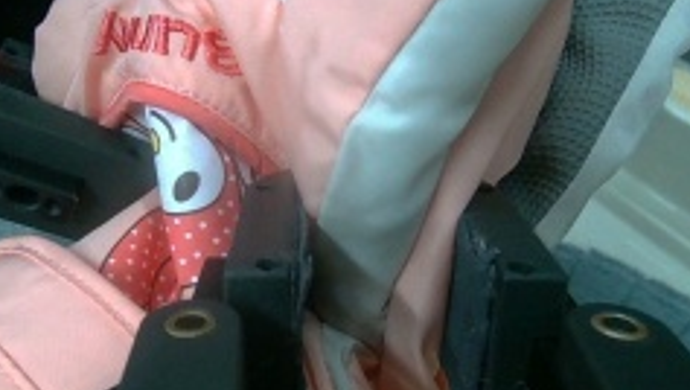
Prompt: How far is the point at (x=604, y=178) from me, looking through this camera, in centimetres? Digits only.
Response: 11.9

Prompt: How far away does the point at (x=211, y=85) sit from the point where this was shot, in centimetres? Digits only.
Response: 10.0

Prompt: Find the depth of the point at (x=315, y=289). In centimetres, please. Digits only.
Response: 9.5

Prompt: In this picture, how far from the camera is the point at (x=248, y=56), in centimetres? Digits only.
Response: 9.5

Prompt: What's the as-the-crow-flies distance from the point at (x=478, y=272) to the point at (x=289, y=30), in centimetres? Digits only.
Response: 4.2

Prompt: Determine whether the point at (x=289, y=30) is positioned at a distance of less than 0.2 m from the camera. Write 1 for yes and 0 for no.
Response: 1

